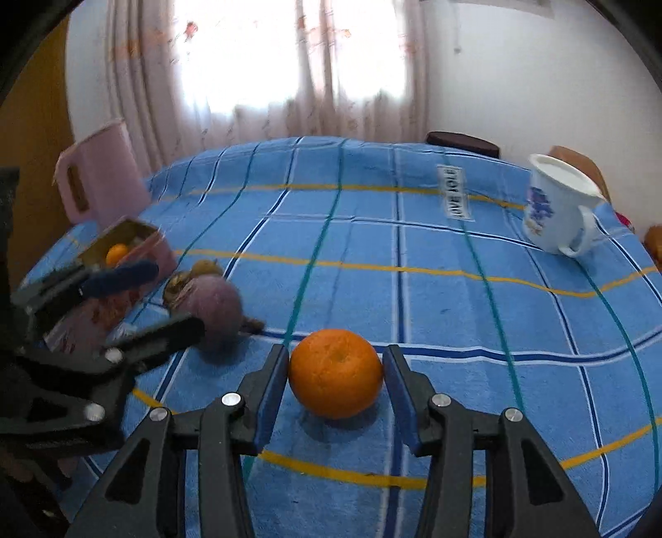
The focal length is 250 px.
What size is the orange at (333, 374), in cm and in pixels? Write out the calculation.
True span ≈ 4.3 cm
Endpoints: (297, 399), (373, 347)
Span in the image = √((373 − 297)² + (399 − 347)²) = 92 px
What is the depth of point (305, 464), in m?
0.10
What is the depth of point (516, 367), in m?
0.13
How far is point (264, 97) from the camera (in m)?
0.98
